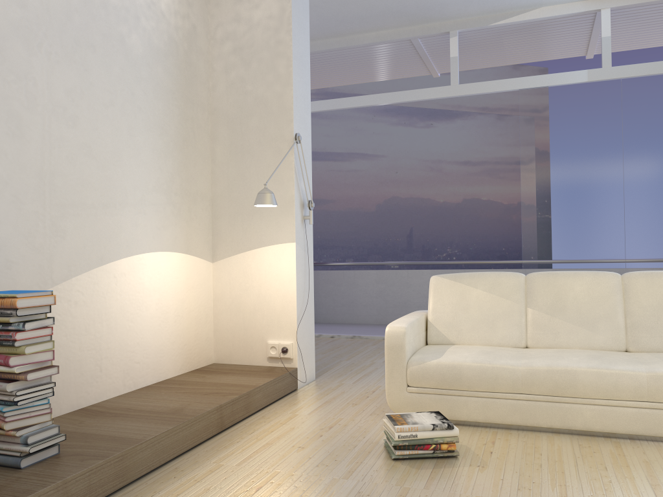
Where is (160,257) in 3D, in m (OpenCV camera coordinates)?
(-1.15, 0.06, 3.88)

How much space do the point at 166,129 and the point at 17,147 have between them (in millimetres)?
1252

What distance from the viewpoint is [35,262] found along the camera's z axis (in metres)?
2.91

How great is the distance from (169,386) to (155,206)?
1188 mm

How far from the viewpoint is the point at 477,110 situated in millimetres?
12811

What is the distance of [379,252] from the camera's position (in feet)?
37.6

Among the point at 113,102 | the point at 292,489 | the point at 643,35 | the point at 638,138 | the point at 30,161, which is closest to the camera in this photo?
the point at 292,489

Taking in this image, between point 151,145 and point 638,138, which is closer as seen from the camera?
point 151,145

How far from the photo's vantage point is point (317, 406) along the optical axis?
3.77 meters

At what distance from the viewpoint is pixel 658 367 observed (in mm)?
2996

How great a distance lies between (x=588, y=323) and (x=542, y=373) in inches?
25.9

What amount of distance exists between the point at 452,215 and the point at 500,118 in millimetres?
2471

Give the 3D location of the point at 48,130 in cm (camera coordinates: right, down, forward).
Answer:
(-148, -62, 301)

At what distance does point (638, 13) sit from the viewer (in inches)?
240

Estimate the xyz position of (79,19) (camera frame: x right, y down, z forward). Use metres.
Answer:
(-1.42, -1.29, 3.23)

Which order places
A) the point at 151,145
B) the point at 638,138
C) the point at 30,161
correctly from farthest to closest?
the point at 638,138
the point at 151,145
the point at 30,161

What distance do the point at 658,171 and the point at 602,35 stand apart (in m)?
1.50

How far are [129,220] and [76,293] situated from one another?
0.61 m

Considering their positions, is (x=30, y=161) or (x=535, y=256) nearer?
(x=30, y=161)

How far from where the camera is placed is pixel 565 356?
129 inches

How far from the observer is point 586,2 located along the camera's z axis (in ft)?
19.5

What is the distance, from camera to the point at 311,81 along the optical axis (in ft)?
27.2

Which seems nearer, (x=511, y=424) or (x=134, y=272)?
(x=511, y=424)
